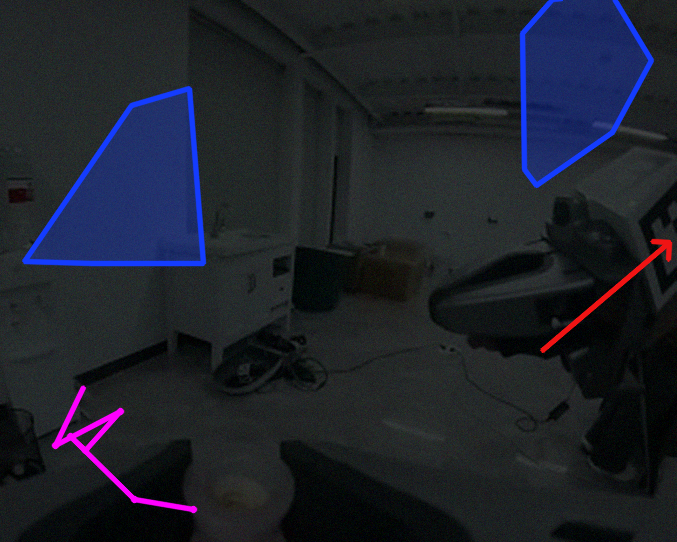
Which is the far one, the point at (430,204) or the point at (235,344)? The point at (430,204).
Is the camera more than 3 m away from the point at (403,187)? Yes.
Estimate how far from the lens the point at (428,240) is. 6.49 m.
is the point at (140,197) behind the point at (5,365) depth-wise Yes.
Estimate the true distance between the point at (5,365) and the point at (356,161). 5.50 m.
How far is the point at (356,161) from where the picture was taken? 5.52 m.
